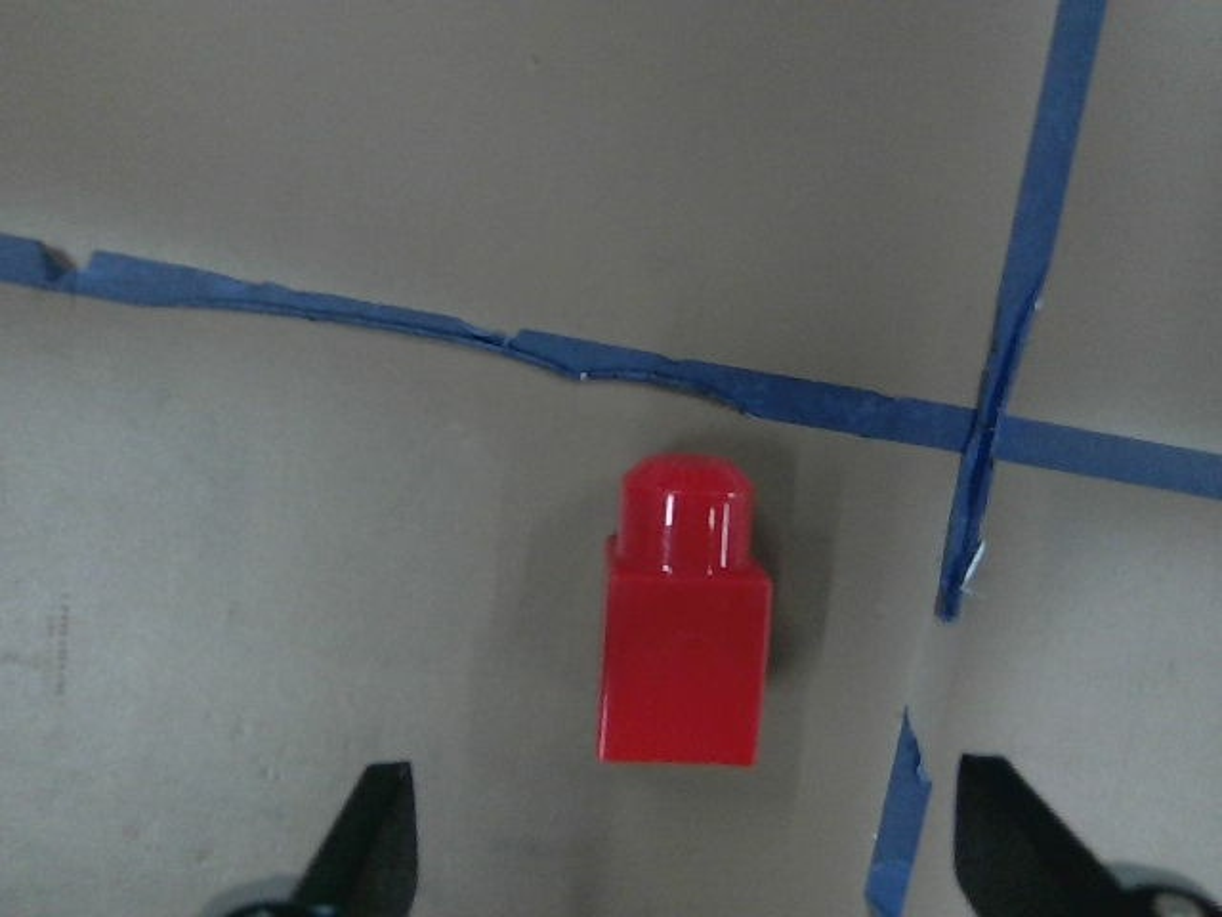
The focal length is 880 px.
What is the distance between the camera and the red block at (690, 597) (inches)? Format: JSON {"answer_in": 6.5}
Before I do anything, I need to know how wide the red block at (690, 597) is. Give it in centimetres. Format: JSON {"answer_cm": 3.0}
